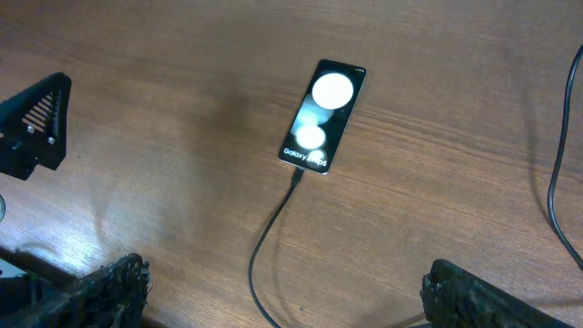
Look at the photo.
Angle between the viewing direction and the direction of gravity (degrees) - 22°
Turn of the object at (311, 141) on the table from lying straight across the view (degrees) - 67°
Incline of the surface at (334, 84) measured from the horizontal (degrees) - 0°
